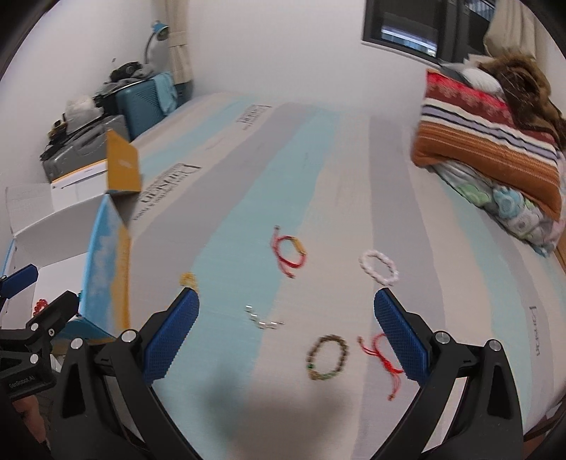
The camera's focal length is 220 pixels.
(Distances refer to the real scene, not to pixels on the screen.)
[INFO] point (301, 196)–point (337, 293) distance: 10.1 inches
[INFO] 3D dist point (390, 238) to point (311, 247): 7.0 inches
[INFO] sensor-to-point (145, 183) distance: 20.0 inches
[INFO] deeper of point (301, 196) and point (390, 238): Point (301, 196)
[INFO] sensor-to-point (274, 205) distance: 18.5 inches
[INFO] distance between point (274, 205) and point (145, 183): 15.2 inches
